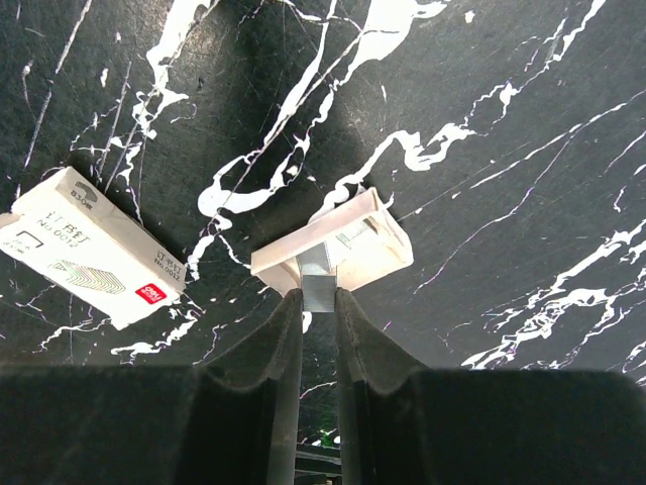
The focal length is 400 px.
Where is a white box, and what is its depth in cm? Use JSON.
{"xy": [64, 229], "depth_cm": 11.9}
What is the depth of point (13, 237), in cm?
11.8
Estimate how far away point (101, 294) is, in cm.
13.8
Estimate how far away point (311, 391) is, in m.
0.24
